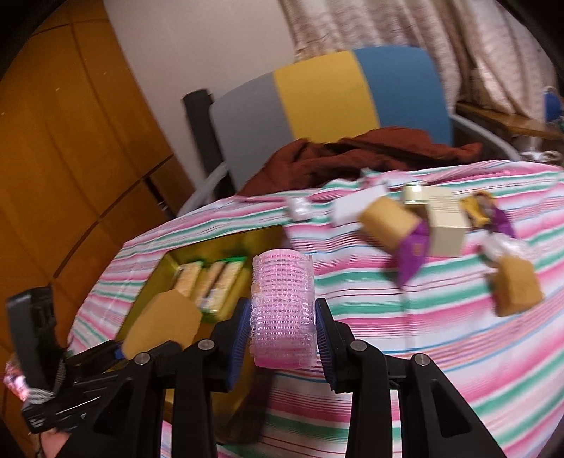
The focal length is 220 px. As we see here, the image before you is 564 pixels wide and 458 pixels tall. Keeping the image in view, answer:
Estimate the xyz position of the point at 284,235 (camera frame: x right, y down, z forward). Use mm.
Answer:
(5, -15, 286)

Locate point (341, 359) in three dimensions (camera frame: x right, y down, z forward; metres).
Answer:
(0.023, 0.043, 0.072)

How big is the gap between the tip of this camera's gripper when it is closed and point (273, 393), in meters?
0.128

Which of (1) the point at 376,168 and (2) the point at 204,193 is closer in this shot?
(1) the point at 376,168

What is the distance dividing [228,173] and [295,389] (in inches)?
42.05

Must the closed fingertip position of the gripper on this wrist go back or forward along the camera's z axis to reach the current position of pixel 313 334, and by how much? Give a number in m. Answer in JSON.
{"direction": "back", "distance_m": 0.025}

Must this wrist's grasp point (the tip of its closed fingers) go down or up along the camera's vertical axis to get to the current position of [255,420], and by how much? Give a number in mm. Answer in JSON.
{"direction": "down", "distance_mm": 139}

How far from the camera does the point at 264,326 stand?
10.3 cm

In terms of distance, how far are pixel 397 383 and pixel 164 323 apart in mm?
185

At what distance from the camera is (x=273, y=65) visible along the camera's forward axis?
2.801 ft

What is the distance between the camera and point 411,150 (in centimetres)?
42.7

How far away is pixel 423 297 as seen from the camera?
0.200 m

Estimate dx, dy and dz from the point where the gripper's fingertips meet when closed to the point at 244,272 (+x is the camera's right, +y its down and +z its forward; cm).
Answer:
(-5.9, 0.4, 21.6)

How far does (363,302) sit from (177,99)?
150.3cm

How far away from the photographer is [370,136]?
1.645ft

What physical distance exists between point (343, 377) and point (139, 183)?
1339 millimetres

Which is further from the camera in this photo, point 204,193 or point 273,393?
point 204,193

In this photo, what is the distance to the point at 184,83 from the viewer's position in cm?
95.6

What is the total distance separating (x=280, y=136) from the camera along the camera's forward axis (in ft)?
2.931

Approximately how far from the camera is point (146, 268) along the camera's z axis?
0.513 metres

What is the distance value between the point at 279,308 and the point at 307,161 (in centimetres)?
51.9

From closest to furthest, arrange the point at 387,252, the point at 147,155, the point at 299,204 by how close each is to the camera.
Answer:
the point at 387,252
the point at 299,204
the point at 147,155

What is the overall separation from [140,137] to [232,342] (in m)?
1.458

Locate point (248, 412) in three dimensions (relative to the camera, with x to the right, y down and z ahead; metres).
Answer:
(-0.034, 0.173, 0.176)

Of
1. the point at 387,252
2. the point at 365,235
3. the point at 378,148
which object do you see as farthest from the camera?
the point at 378,148

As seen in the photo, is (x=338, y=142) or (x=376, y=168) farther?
(x=338, y=142)

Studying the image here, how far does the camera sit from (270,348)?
0.333 ft
